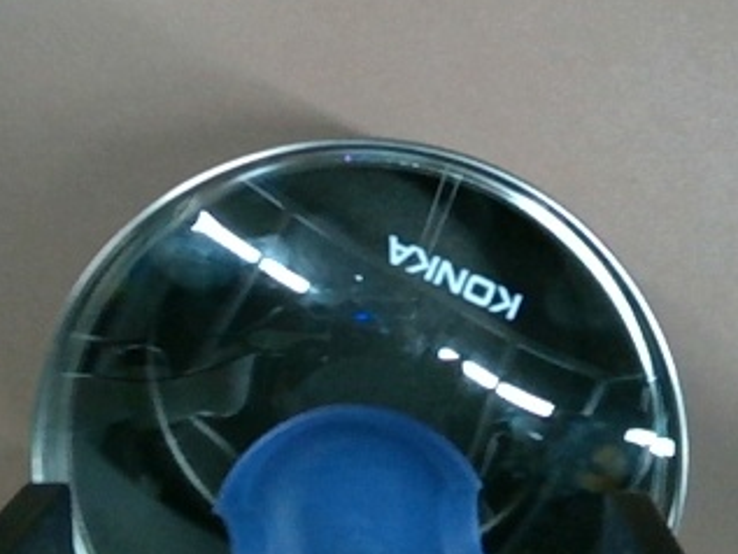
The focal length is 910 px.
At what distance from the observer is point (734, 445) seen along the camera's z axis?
0.327 meters

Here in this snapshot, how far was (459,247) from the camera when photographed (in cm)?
23.7

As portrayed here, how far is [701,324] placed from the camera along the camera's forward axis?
318mm

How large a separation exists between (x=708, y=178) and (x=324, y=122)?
0.442ft

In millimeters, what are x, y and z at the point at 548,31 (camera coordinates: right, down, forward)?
(61, -84, 299)

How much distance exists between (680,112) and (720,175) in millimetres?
26

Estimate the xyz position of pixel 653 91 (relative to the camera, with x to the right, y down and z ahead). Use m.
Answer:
(0.098, -0.064, 0.303)

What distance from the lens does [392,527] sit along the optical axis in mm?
198

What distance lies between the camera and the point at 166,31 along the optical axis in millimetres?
301

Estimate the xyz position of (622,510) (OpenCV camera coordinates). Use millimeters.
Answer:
(40, 36, 143)

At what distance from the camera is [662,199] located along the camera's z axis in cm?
31.0

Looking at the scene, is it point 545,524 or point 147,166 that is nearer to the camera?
point 545,524

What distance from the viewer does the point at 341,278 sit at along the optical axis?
0.243 meters

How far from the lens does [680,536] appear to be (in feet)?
1.095

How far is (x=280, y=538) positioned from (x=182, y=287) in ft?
0.244

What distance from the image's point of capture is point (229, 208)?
23.2 centimetres

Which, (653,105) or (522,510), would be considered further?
(653,105)

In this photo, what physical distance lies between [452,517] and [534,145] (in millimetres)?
152

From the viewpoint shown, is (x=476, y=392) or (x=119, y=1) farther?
(x=119, y=1)

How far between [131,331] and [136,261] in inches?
0.82
